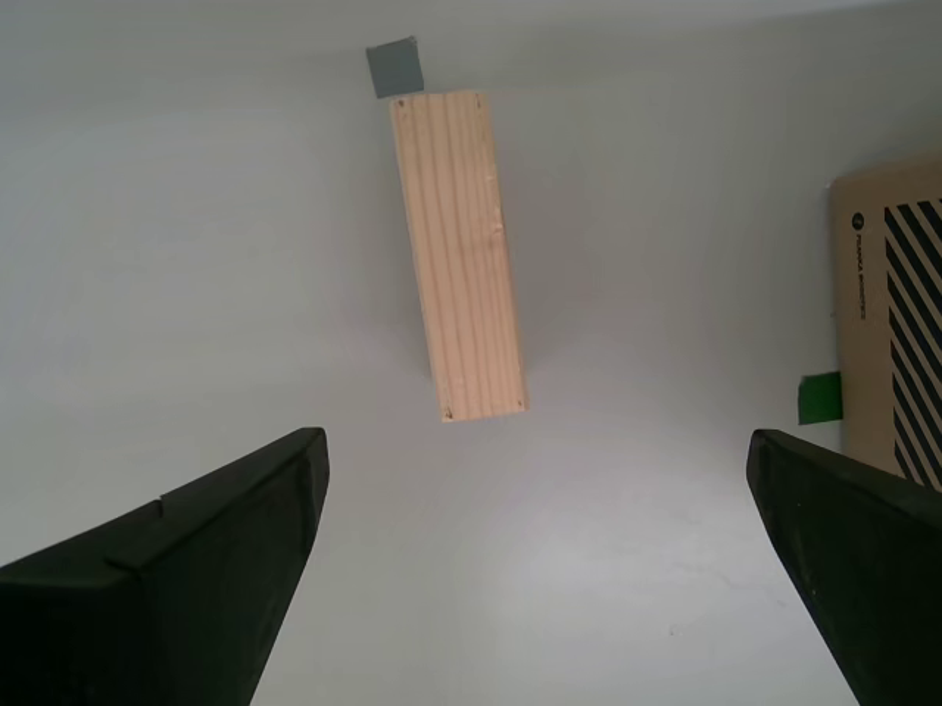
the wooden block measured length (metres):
0.119
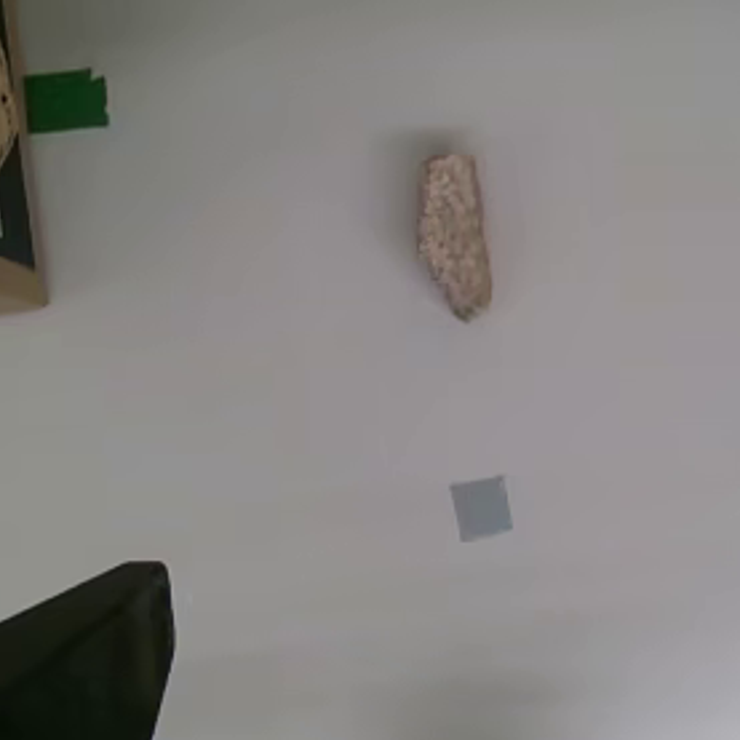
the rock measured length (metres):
0.068
